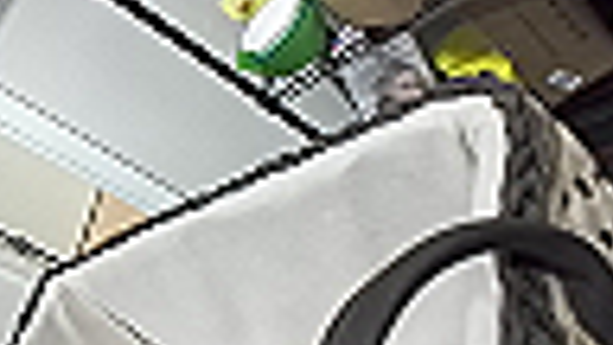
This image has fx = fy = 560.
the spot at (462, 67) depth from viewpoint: 1.1 metres.
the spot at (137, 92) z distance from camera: 1.7 metres.
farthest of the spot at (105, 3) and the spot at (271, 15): The spot at (105, 3).
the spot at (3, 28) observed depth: 1.5 metres.
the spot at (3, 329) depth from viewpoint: 2.7 metres.
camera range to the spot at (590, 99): 1.1 metres.
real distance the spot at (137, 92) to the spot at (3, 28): 0.4 metres.
